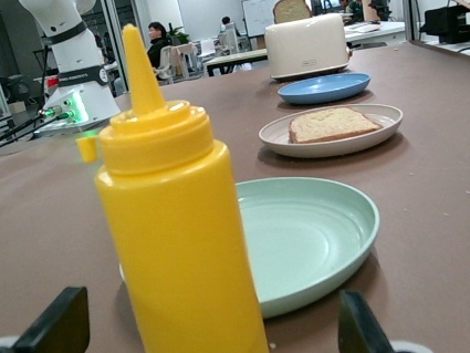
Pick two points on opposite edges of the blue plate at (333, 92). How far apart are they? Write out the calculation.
Real size ≈ 17.3 cm
Edge pixels: (282, 97), (368, 81)
Size in the image = √((368 − 282)² + (97 − 81)²) = 87 px
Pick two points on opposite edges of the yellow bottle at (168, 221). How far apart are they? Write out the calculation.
Real size ≈ 4.4 cm
Edge pixels: (111, 233), (238, 208)
Size in the image = √((238 − 111)² + (233 − 208)²) = 129 px
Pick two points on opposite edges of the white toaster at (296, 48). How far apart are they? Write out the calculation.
Real size ≈ 22.0 cm
Edge pixels: (268, 53), (344, 40)
Size in the image = √((344 − 268)² + (53 − 40)²) = 77 px
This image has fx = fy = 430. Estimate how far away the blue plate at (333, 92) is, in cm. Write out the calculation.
Depth = focal length × real size / size in the image = 430 × 17.3 / 87 = 85.5 cm
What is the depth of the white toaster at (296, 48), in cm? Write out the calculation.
Depth = focal length × real size / size in the image = 430 × 22.0 / 77 = 122.9 cm
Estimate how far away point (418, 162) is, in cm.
46.6
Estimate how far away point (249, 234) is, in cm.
36.5
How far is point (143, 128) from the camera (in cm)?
13.4
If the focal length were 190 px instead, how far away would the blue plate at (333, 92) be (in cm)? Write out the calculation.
Depth = focal length × real size / size in the image = 190 × 17.3 / 87 = 37.8 cm
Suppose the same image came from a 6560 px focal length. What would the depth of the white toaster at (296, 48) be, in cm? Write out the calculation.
Depth = focal length × real size / size in the image = 6560 × 22.0 / 77 = 1874.3 cm
